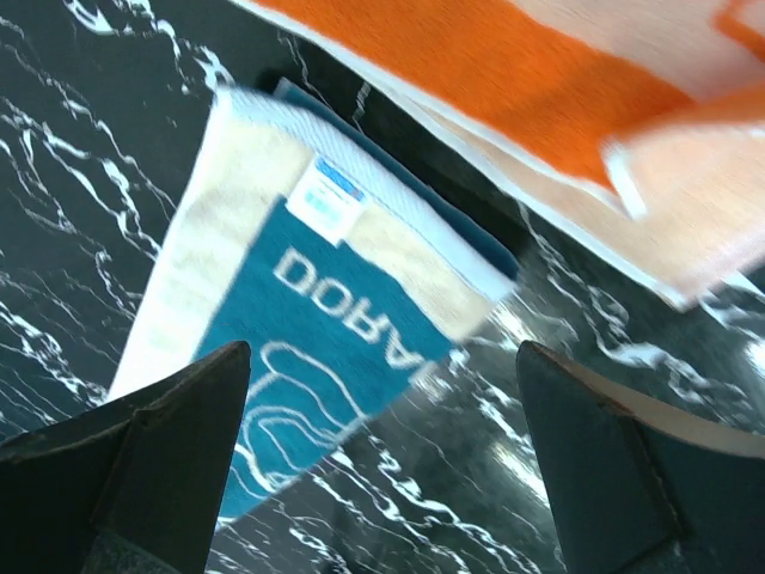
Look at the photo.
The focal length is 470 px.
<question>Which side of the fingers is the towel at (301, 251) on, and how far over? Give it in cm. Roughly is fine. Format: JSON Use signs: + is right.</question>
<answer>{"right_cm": -5}</answer>
